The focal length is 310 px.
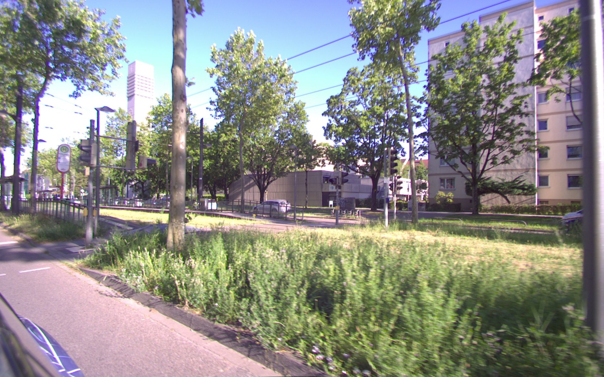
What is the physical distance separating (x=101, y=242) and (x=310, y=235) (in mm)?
6691

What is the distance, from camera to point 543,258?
695cm

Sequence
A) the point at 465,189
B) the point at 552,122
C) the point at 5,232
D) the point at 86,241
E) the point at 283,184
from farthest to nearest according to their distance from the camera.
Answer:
the point at 283,184
the point at 465,189
the point at 552,122
the point at 5,232
the point at 86,241

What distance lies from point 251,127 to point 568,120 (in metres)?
30.4

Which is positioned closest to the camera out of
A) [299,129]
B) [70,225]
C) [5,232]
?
[70,225]

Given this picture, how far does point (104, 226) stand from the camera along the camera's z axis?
11.0m

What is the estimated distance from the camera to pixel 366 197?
169 feet

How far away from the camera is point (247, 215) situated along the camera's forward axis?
21.5 metres

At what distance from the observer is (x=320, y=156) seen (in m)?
33.3

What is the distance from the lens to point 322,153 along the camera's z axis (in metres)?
33.0

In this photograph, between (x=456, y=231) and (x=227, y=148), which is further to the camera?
(x=227, y=148)

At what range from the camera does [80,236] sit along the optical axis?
10706mm

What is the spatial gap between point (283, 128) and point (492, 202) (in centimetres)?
2718

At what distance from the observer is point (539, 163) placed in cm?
3164

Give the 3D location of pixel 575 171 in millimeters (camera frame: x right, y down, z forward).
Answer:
(26498, -1471, 29867)

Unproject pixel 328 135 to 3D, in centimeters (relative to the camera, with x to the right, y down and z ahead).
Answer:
(371, -600, 3735)

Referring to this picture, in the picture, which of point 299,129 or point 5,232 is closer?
point 5,232

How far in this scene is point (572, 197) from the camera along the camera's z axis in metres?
30.0

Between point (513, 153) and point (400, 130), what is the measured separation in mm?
10244

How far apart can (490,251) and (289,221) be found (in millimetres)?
12990

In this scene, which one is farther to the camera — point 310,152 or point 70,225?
point 310,152

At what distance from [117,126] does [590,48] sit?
146 feet

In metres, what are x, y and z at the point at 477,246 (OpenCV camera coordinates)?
(5.01, 1.60, 8.73)
